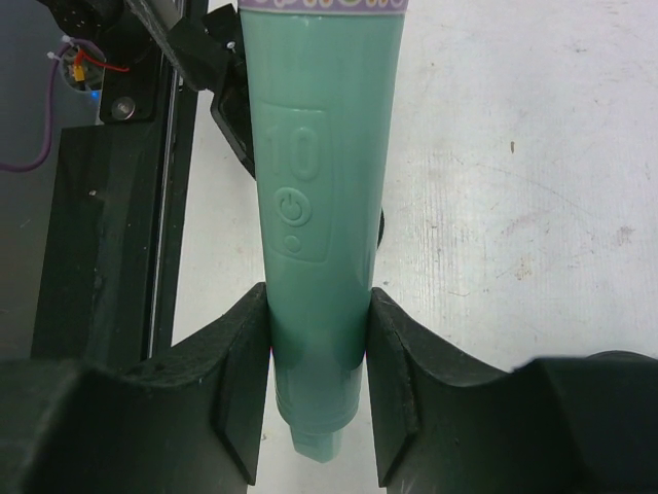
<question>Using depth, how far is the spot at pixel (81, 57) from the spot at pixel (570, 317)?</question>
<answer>about 60.5 centimetres</answer>
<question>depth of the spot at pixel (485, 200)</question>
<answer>about 39.6 centimetres</answer>
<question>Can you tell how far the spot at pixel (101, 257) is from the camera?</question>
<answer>about 45.1 centimetres</answer>
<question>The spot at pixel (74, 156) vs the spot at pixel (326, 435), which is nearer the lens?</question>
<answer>the spot at pixel (326, 435)</answer>
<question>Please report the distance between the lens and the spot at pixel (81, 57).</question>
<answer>about 48.2 centimetres</answer>
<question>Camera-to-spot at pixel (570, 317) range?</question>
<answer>about 36.4 centimetres</answer>
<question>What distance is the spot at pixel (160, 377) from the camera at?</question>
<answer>about 6.7 centimetres</answer>
